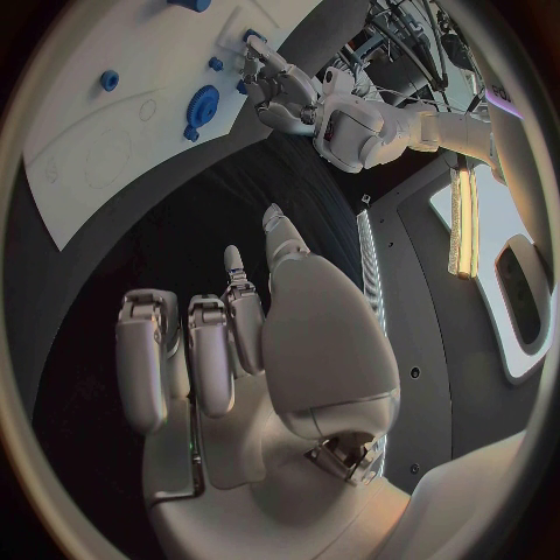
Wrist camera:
**Question:** From the camera, how far is the spot at pixel (341, 175)?
**Answer:** About 7.3 feet

**Question:** Not the pixel distance, the real one: how far is the spot at pixel (404, 316) from the spot at pixel (389, 324)?
**Answer:** About 0.6 feet

**Question:** Depth reading at the spot at pixel (389, 324)?
**Answer:** About 4.4 feet

**Question:** Is the spot at pixel (161, 128) nearer to the point the photo was taken from than the spot at pixel (400, 293)? True or false?
**Answer:** True

**Question:** The spot at pixel (404, 316): more than 2 feet from the lens or not? True or false?
**Answer:** True

**Question:** What is the depth value of the spot at pixel (383, 249)?
**Answer:** About 6.0 feet

